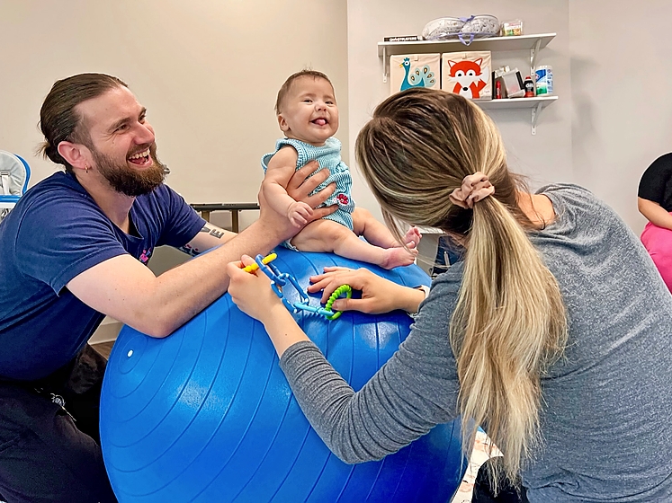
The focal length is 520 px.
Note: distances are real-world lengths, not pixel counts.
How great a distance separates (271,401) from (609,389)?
0.55 meters

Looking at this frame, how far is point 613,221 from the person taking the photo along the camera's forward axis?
868 mm

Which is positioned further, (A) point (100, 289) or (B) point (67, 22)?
(B) point (67, 22)

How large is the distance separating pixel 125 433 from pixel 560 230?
0.90 m

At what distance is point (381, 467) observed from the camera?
0.93 metres

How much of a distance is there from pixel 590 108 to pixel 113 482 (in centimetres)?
393

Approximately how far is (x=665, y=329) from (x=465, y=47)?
10.9ft

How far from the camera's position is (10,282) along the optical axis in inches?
50.3

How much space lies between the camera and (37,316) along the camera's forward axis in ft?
4.28

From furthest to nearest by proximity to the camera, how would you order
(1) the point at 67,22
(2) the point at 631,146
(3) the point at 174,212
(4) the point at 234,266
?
(2) the point at 631,146 > (1) the point at 67,22 > (3) the point at 174,212 > (4) the point at 234,266

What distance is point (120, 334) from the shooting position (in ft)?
4.07

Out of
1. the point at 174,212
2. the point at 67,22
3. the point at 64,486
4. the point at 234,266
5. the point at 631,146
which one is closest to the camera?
the point at 234,266

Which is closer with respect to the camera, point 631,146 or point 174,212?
point 174,212

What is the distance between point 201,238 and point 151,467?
34.7 inches

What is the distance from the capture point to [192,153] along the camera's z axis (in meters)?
3.73

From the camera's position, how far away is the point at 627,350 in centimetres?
76

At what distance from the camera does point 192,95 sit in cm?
372

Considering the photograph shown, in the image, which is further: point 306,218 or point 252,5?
point 252,5

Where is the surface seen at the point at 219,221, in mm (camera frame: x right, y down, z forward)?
(-872, -225, 3924)

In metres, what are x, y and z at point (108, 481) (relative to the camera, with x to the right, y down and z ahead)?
(-0.60, 0.61, 1.40)

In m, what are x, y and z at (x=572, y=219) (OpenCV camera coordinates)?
(0.39, -0.05, 0.85)

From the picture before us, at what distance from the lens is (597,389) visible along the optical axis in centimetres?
76

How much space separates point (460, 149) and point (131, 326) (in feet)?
2.53
